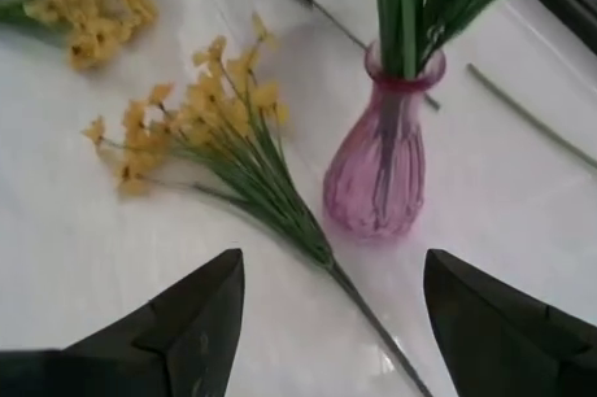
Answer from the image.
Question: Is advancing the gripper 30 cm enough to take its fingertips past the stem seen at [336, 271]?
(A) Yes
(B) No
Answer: (A)

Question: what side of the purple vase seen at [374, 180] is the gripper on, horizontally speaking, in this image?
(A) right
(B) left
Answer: (B)

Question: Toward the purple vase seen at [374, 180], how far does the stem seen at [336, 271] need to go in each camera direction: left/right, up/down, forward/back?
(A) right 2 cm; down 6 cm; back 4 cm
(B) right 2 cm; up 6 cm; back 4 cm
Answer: (B)

